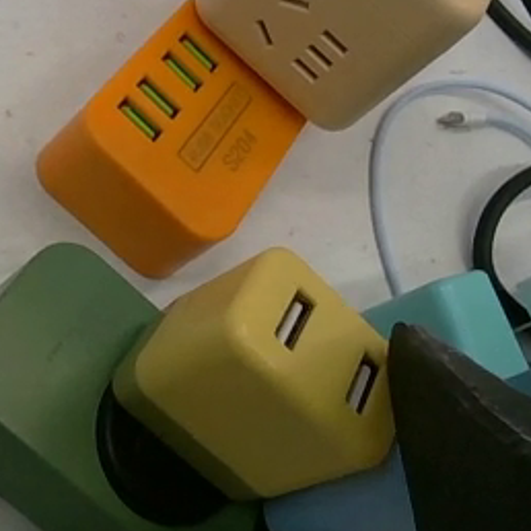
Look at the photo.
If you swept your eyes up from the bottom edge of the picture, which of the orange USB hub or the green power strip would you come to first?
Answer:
The green power strip
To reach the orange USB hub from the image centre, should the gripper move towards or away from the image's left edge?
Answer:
Towards
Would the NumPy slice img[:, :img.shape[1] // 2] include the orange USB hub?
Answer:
Yes
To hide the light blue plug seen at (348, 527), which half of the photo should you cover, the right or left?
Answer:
Right
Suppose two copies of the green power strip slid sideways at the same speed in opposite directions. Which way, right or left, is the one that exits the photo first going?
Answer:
Left
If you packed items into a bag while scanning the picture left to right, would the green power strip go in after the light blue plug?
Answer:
No
